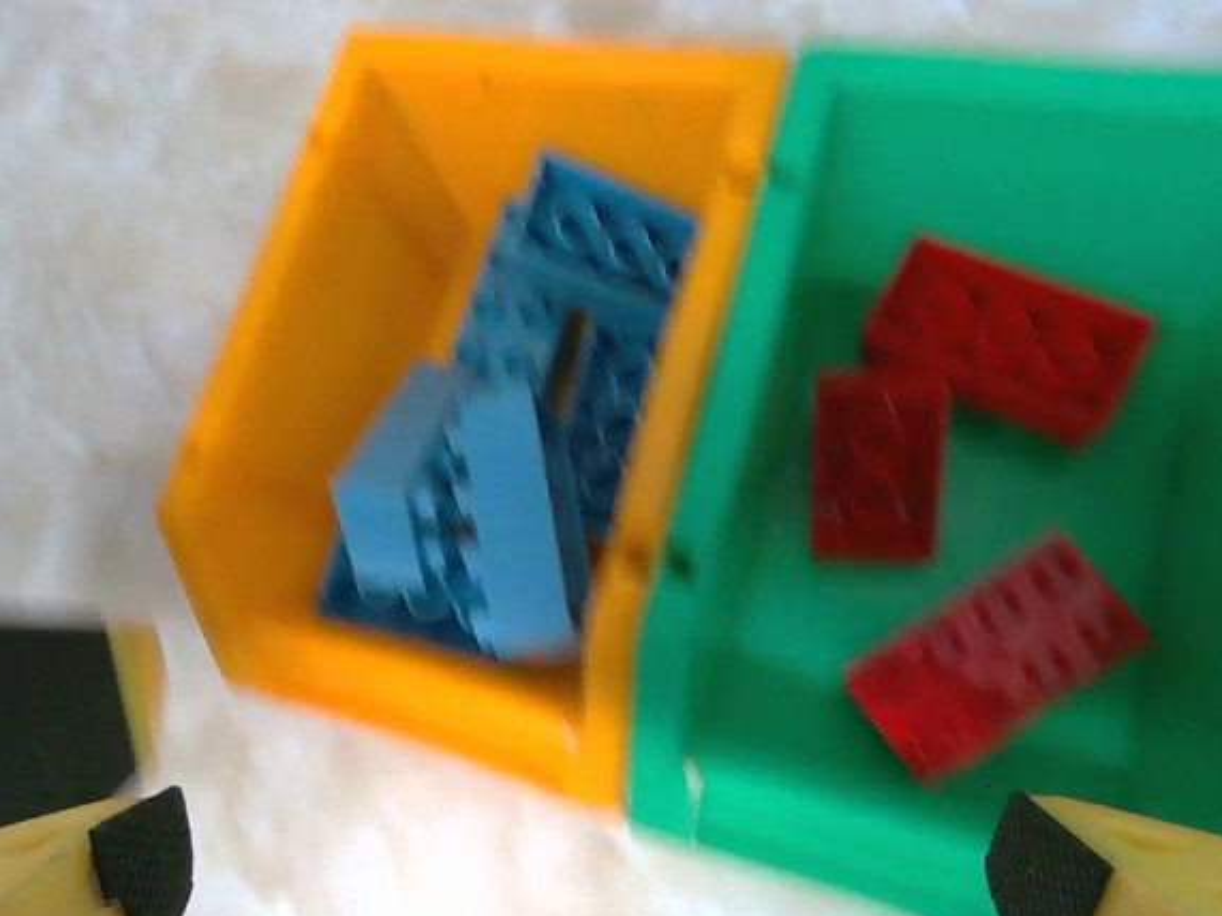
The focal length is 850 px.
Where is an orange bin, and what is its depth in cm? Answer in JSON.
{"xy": [431, 129], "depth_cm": 24.2}
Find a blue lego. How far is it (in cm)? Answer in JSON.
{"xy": [529, 561], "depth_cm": 19.7}
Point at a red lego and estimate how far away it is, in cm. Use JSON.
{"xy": [1024, 347], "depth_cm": 21.3}
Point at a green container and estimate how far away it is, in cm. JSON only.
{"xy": [1116, 182], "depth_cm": 18.3}
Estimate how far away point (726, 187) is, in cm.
18.6
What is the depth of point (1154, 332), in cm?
20.7
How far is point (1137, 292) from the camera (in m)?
0.21
